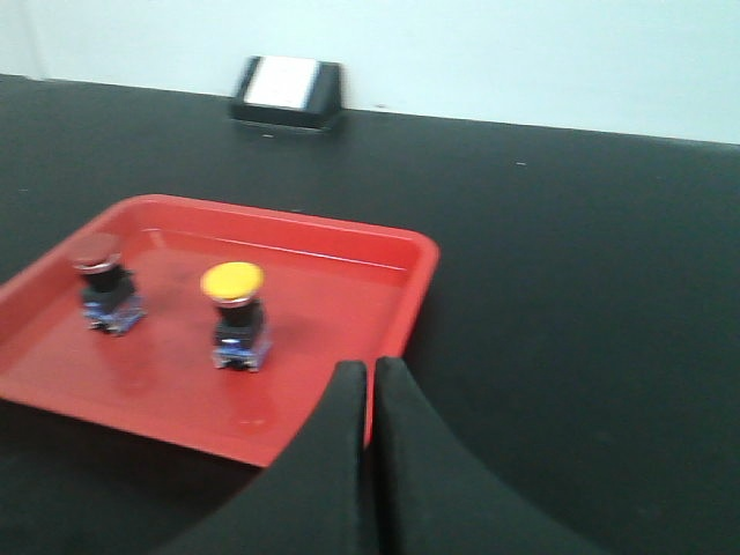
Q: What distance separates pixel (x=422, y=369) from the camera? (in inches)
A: Approximately 16.8in
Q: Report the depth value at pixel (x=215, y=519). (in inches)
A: Approximately 2.5in
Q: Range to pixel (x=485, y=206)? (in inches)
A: Approximately 24.6in
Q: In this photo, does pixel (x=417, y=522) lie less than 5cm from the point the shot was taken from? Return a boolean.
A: False
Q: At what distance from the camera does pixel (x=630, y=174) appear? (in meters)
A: Approximately 0.682m
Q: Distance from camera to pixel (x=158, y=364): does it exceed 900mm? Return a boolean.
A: False
